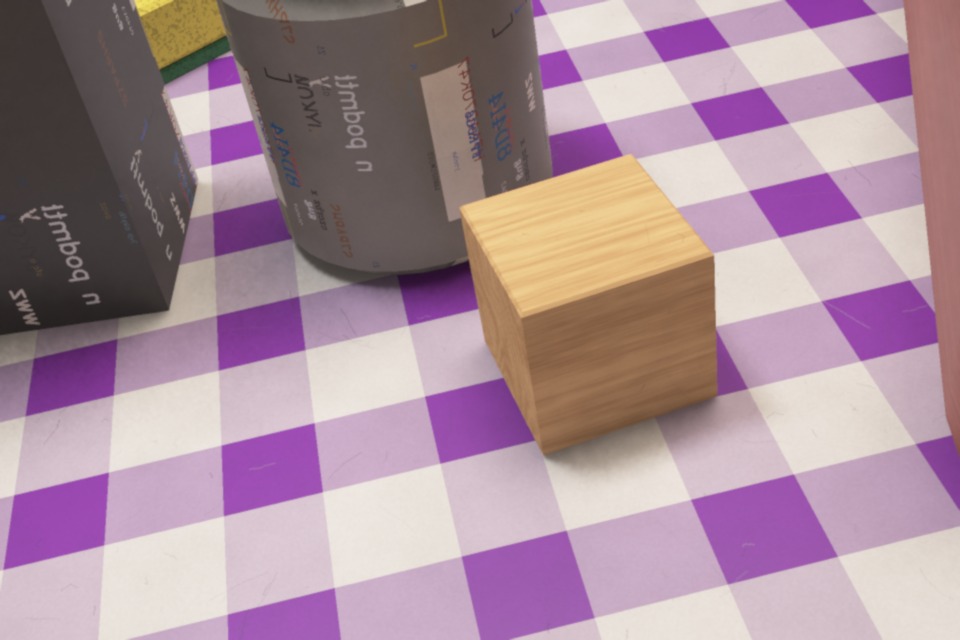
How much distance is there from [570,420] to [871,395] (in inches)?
2.80

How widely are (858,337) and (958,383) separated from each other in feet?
0.128

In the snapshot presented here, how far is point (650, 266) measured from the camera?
0.848ft

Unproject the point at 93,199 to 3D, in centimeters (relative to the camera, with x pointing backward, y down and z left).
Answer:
(-31.8, -3.2, 10.2)

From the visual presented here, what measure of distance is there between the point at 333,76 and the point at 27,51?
2.88 inches

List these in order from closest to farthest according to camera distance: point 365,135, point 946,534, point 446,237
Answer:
point 946,534
point 365,135
point 446,237

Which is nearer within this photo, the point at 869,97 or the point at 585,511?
the point at 585,511

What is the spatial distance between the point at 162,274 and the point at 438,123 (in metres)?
0.095

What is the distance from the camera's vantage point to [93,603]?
268 millimetres

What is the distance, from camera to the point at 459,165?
0.315 metres

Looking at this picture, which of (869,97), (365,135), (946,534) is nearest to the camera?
(946,534)

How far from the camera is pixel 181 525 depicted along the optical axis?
282mm

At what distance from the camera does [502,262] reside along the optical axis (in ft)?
0.875

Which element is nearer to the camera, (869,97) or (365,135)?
(365,135)

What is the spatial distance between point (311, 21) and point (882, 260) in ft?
0.522

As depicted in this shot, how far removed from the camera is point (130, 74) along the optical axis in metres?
0.339

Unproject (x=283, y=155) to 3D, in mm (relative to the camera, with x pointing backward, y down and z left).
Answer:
(-322, -44, 53)

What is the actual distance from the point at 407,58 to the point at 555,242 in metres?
0.062

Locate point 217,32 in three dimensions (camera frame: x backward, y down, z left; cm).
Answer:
(-45.4, -10.8, 9.9)

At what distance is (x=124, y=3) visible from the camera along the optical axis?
0.343 metres

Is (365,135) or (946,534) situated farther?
(365,135)

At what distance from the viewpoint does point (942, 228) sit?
0.290 meters

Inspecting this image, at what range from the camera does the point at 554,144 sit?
38.1 centimetres
